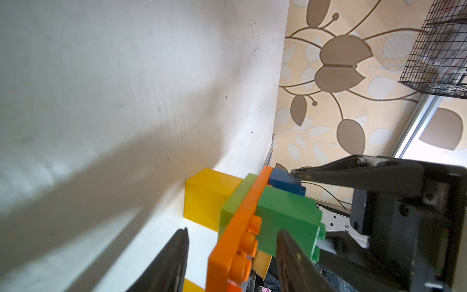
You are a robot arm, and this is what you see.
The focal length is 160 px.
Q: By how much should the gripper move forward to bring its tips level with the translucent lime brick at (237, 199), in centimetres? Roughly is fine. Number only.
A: 2
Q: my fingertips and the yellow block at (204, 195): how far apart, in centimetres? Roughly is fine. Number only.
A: 4
